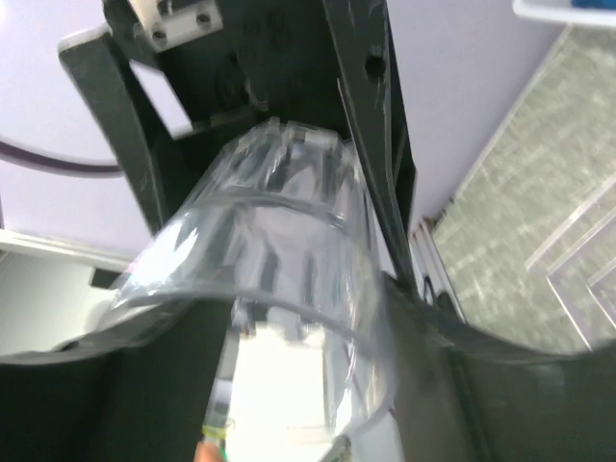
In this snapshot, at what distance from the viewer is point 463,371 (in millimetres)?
64

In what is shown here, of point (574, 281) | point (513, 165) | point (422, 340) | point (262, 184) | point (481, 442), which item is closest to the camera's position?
point (481, 442)

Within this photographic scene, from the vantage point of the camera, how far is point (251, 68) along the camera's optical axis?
0.158 metres

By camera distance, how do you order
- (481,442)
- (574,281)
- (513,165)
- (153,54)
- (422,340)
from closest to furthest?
(481,442) < (422,340) < (153,54) < (574,281) < (513,165)

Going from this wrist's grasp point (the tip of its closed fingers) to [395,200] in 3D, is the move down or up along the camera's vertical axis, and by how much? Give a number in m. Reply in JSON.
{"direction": "up", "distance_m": 0.029}

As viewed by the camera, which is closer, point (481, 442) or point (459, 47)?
point (481, 442)

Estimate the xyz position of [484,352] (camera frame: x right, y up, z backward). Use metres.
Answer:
(0.030, -0.022, -0.067)

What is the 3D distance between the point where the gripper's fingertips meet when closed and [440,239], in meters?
0.663

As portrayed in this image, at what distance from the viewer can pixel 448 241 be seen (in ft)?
2.402

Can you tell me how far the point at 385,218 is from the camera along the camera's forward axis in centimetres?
13.4

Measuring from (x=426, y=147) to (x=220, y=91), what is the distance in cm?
62.0

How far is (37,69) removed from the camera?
1.971ft

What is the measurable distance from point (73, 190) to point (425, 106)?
0.699 metres

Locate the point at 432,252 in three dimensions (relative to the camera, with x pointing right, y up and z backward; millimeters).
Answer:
(238, -48, -767)

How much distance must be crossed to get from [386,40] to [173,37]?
0.087 metres

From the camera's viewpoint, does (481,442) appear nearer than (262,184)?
Yes

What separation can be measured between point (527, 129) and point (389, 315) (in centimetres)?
57.8

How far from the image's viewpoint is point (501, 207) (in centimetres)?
60.5

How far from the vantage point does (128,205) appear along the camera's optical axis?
0.775 m

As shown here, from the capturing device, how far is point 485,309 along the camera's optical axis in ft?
1.927

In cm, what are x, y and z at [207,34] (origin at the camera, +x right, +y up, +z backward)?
(-4.4, 7.9, -15.2)

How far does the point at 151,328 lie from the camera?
8.6cm

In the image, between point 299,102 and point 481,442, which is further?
point 299,102

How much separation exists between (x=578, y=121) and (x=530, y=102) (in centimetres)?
11.3

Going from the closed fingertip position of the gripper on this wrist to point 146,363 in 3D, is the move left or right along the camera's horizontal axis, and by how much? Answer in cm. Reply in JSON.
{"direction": "left", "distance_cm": 3.1}

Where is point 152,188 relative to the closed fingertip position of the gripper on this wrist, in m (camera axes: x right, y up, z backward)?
(-0.059, 0.035, 0.000)

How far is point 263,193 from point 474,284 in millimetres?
587
